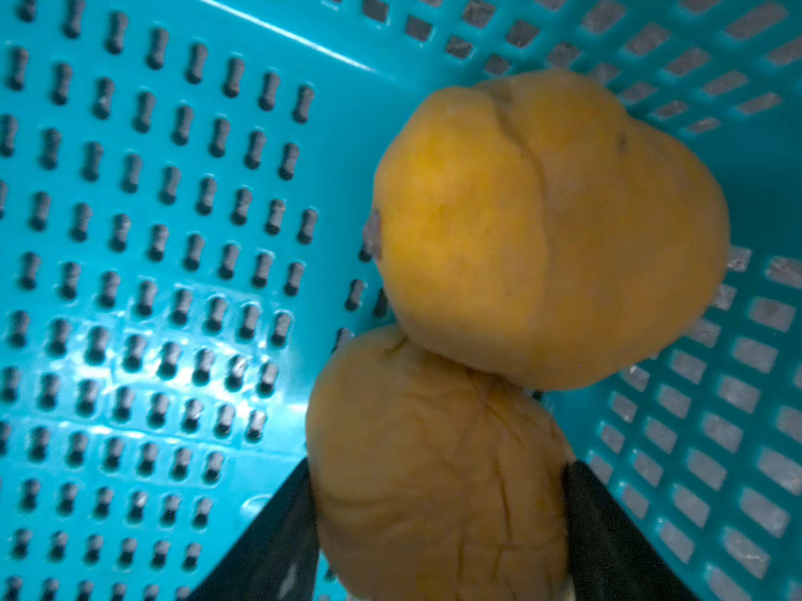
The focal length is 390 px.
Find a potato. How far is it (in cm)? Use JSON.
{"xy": [438, 454], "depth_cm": 7.2}
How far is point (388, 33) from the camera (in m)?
0.092
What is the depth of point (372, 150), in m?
0.108
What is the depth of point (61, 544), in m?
0.115
